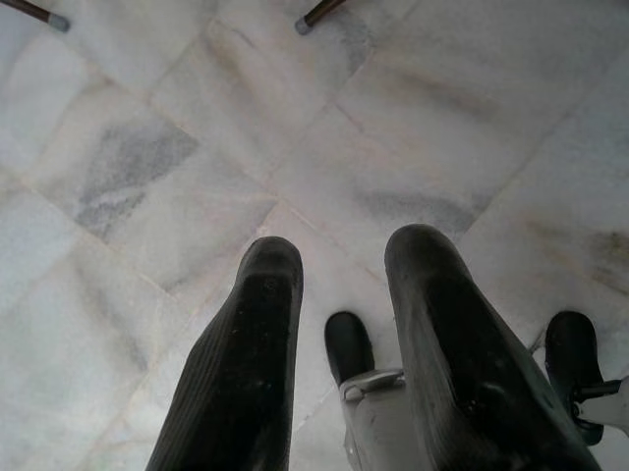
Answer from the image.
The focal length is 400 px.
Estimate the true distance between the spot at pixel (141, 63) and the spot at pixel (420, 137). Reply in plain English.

Close to 52.9cm.

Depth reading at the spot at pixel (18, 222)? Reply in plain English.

The spot at pixel (18, 222) sits about 73.1cm away.

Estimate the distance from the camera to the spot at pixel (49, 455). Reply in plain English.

Estimated at 68.7cm.

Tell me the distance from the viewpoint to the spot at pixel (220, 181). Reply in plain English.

Maybe 70.2cm.

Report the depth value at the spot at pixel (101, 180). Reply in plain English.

It's about 72.3cm away.

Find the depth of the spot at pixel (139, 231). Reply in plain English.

About 70.8cm from the camera.

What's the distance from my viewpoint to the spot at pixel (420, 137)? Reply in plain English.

Roughly 68.2cm from the viewpoint.

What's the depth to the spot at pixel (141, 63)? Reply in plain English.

Looks like 73.8cm.

